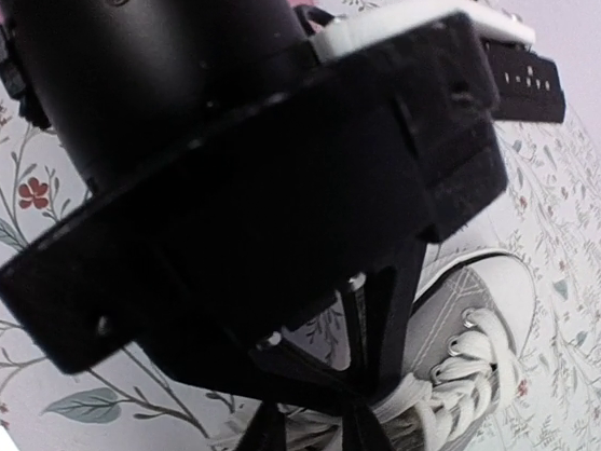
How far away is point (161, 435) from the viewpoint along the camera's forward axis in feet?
0.41

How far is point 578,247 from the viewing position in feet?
1.04

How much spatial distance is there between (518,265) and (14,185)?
0.26m

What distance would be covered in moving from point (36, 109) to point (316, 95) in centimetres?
6.5

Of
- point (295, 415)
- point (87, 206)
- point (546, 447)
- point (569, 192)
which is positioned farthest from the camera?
point (569, 192)

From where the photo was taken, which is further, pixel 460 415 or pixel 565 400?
pixel 565 400

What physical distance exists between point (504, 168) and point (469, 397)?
11.3cm

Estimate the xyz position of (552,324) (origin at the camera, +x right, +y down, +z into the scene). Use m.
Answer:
(0.215, 0.085, 0.256)

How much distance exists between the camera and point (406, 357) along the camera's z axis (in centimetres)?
14.1

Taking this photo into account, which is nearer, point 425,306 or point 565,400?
point 425,306

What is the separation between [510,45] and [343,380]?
0.354 ft

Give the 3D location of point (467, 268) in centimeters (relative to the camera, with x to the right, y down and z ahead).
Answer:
(8.3, 2.1, 16.9)

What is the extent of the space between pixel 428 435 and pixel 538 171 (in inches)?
12.81

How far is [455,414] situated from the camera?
4.64 inches

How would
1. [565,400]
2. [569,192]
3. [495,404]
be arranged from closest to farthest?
[495,404] → [565,400] → [569,192]

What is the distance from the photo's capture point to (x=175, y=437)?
0.13 meters

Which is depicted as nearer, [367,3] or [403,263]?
[403,263]

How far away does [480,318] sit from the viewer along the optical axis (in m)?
0.14

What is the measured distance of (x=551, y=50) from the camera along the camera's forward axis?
0.44 metres

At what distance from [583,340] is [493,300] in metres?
0.22

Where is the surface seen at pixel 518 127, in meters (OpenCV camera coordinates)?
(0.228, -0.102, 0.330)

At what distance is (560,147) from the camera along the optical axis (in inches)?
14.77

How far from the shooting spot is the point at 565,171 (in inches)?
14.14
